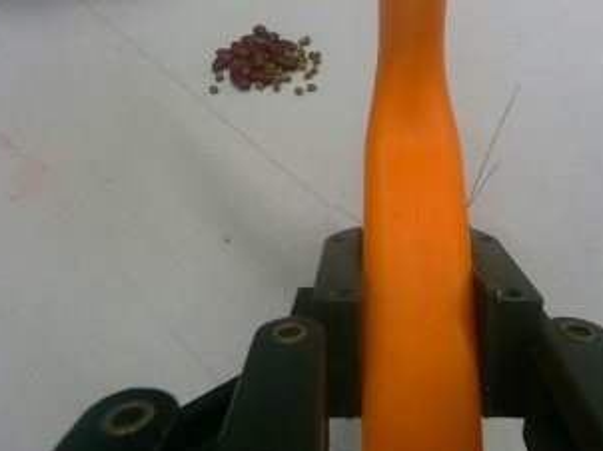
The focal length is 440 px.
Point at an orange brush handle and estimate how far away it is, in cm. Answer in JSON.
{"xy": [420, 414], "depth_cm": 7.6}
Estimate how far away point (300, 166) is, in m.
0.23
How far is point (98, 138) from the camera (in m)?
0.24
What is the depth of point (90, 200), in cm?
22.0
